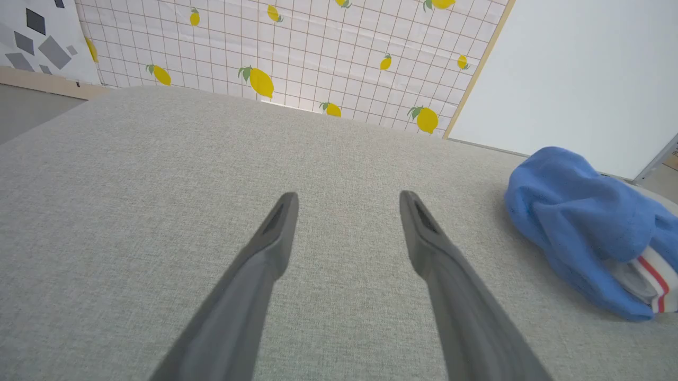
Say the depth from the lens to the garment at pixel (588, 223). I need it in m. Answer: 0.187 metres
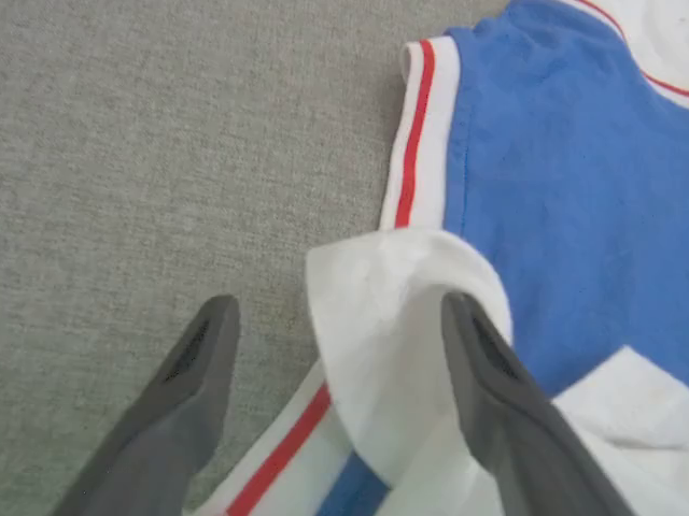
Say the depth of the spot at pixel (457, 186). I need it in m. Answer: 0.164 metres
